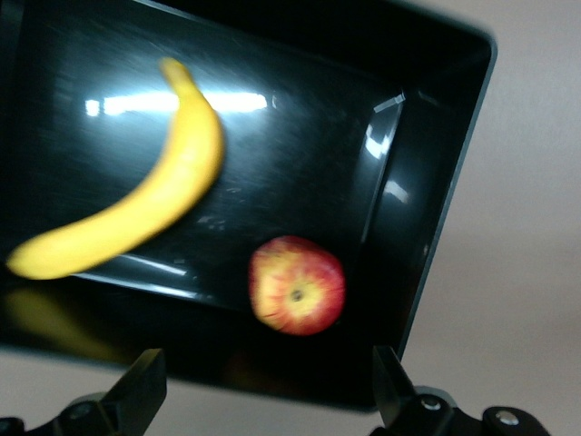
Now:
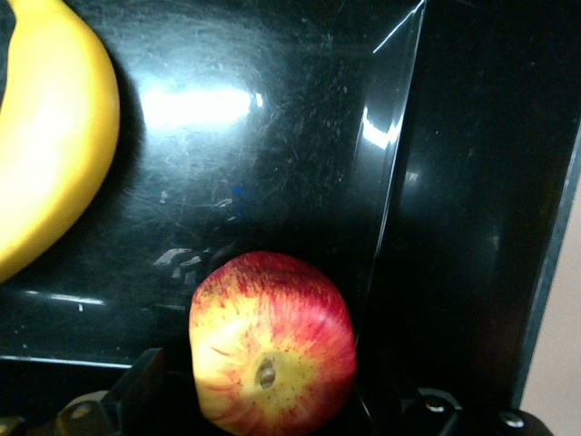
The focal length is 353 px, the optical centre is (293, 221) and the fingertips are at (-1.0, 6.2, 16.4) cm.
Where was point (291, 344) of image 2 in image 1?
[311, 279]
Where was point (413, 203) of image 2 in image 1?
[387, 208]
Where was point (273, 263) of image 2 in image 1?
[302, 241]
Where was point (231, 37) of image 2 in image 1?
[284, 109]
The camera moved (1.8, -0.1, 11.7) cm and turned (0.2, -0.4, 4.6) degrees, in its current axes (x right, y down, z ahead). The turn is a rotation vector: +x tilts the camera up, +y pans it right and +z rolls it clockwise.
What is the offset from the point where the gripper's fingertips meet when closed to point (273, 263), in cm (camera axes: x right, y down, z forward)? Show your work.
Same point in image 1: (302, 241)
Lens distortion: small
With the camera's turn undone = (302, 241) rotated by (-0.2, 0.4, -4.6) degrees = (306, 241)
Parallax in x = 306 - 273 = 33 px
Pixels from centre = 306 - 293 = 13 px
Depth = (focal length × move right - pixels from centre × move ahead) / parallax = (353 × 1.8 - 13 × 11.7) / 33 = (635.4 - 152.1) / 33 = 483.3 / 33 = 14.6 cm
Right of the camera = (x - centre x) × depth / focal length = (273 - 293) × 14.6 / 353 = -0.8 cm
Down from the camera = (y - centre y) × depth / focal length = (263 - 221) × 14.6 / 353 = 1.7 cm
Offset = (right, down, depth) - fingertips = (-0.8, 1.7, 14.6) - (-1.0, 6.2, 16.4) = (0.2, -4.5, -1.8) cm
Between the fingers? no
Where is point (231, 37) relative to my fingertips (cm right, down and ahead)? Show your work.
Same point in image 1: (284, 109)
Lens distortion: small
With the camera's turn undone = (284, 109) rotated by (-0.2, 0.4, -4.6) degrees = (278, 111)
Parallax in y = 111 - 37 = 74 px
Pixels from centre = 111 - 221 = -110 px
Depth = (focal length × move down - pixels from centre × move ahead) / parallax = (353 × (-0.1) - (-110) × 11.7) / 74 = (-35.3 - (-1287)) / 74 = 1251.7 / 74 = 16.9 cm
Right of the camera = (x - centre x) × depth / focal length = (231 - 293) × 16.9 / 353 = -3.0 cm
Down from the camera = (y - centre y) × depth / focal length = (37 - 221) × 16.9 / 353 = -8.8 cm
Offset = (right, down, depth) - fingertips = (-3.0, -8.8, 16.9) - (-1.0, 6.2, 16.4) = (-2.0, -15.0, 0.5) cm
Between the fingers? no
